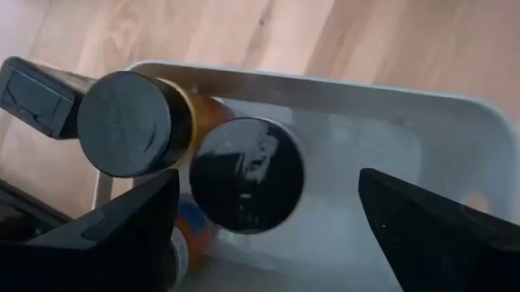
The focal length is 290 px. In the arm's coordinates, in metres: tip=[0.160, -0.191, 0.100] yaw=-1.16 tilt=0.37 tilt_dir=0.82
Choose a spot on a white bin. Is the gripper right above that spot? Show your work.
White bin: at (453, 139)
Where the gripper would land: (266, 183)
Error right in the picture ≈ 0.119 m
Error up in the picture ≈ 0.013 m
Picture right, in the arm's axes = (cos(yaw), sin(yaw)) = (cos(-1.16), sin(-1.16)) = (0.399, -0.917)
Picture up, in the arm's axes = (-sin(yaw), cos(yaw)) = (0.917, 0.399)
Move = error right · picture right + error up · picture up = 0.119 · (0.399, -0.917) + 0.013 · (0.917, 0.399) = (0.059, -0.104) m
Target = tip + move = (0.160, -0.191) + (0.059, -0.104) = (0.219, -0.295) m
Length of the move = √(0.059² + (-0.104)²) = 0.120 m
Lined up (within 0.02 m)? 0.120 ≥ 0.02, so no
